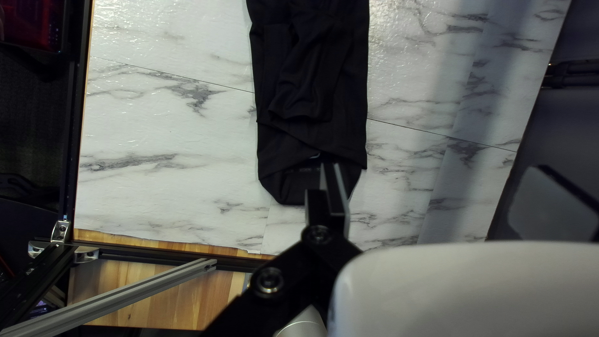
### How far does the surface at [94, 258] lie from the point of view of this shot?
I'd say 52.5 centimetres.

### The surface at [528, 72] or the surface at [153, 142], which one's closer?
The surface at [153, 142] is the nearer one.

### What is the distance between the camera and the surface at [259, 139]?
54.2 centimetres.

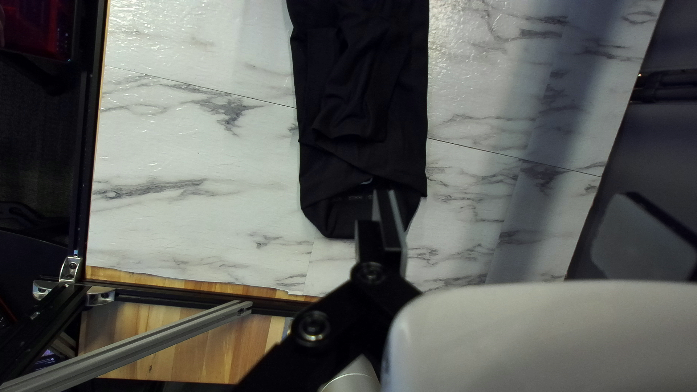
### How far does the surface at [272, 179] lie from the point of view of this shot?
I'd say 54.7 centimetres.

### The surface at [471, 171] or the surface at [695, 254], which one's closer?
The surface at [695, 254] is the nearer one.

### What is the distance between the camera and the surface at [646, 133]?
60.6 centimetres.

